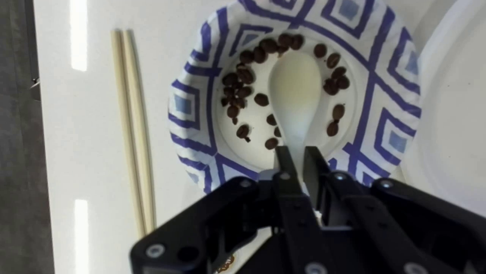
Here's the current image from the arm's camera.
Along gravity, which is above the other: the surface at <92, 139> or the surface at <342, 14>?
the surface at <342, 14>
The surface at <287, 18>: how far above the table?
31 millimeters
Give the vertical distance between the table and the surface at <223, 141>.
23 millimeters
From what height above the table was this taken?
194 millimeters
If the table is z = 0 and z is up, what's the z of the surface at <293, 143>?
23 millimeters
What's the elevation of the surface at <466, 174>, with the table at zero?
0 millimeters
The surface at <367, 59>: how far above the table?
28 millimeters
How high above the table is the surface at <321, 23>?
29 millimeters
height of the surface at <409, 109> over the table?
42 millimeters
